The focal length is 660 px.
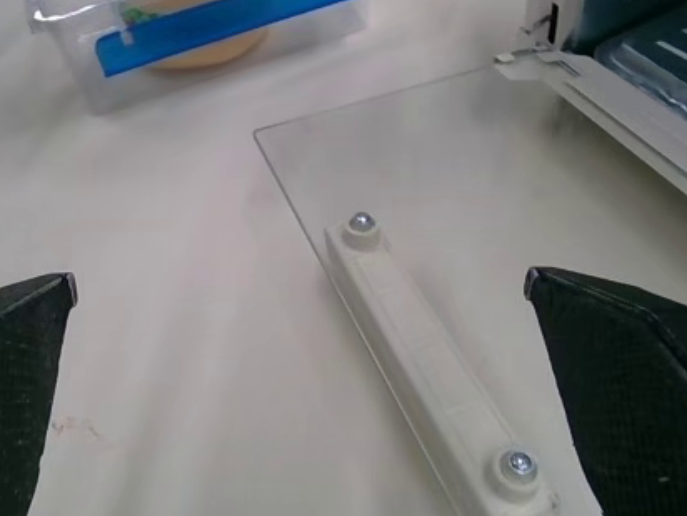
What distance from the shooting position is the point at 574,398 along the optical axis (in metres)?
0.094

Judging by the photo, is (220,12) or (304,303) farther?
(220,12)

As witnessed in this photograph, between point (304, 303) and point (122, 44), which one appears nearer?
point (304, 303)

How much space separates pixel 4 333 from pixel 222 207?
9.39 inches

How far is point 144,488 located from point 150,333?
0.217 ft

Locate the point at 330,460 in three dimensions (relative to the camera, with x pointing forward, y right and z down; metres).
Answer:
(0.217, -0.004, 0.066)

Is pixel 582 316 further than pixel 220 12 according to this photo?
No

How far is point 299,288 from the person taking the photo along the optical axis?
0.269 m

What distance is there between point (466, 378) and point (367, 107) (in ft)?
0.606

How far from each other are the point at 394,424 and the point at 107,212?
18.2 centimetres

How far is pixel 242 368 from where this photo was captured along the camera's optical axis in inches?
9.66

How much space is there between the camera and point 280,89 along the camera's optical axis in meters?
0.376

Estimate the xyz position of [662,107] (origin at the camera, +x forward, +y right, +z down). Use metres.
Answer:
(0.275, 0.127, -0.060)

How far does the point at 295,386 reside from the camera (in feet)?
0.779

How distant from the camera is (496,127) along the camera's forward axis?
32.2 centimetres

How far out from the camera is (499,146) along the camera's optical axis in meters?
0.311

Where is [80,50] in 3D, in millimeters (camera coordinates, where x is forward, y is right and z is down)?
(338, -141, -111)

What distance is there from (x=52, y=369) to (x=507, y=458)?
0.136m

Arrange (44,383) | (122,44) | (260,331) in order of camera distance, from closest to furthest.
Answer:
(44,383) → (260,331) → (122,44)

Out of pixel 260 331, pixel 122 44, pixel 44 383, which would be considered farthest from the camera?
pixel 122 44

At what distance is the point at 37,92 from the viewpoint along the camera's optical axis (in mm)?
407

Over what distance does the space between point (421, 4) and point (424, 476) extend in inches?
12.27

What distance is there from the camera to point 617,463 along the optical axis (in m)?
0.082
